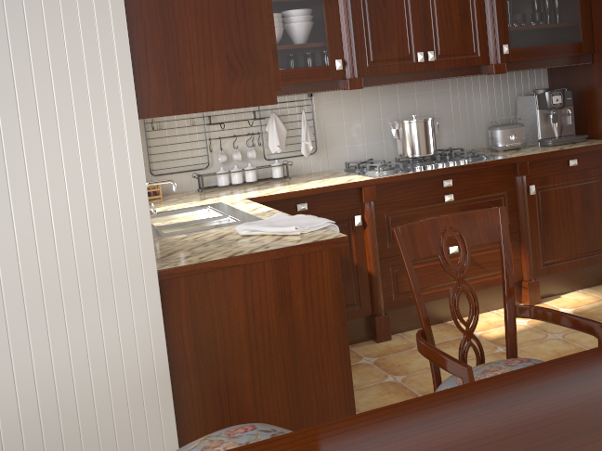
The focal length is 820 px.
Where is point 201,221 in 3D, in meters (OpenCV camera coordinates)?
(-0.39, -0.02, 3.26)

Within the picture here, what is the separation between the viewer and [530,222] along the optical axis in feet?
14.3

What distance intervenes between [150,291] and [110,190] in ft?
1.05

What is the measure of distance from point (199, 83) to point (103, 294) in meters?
0.67

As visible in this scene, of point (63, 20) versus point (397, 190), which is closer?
point (63, 20)

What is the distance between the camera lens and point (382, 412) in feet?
4.60

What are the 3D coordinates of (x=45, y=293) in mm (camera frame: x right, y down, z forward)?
(-634, 166, 2126)

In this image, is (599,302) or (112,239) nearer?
(112,239)

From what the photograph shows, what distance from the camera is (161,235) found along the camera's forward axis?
3.02 m

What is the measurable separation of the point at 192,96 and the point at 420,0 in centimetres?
207

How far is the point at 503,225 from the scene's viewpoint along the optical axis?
212 cm

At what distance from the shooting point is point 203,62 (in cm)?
245

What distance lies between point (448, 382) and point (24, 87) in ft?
4.12

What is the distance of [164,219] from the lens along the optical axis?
11.7 feet

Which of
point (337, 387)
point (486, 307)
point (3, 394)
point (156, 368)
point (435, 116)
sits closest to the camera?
point (3, 394)

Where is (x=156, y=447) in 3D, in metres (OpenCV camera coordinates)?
(-0.40, 0.62, 2.43)

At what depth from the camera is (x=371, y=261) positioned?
406cm

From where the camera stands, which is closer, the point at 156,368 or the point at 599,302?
the point at 156,368

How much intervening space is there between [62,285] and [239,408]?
2.40 ft

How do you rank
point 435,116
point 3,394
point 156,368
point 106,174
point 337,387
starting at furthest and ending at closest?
1. point 435,116
2. point 337,387
3. point 156,368
4. point 106,174
5. point 3,394

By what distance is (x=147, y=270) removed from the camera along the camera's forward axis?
93.6 inches

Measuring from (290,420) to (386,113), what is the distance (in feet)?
7.84

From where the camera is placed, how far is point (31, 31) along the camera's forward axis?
6.75 ft
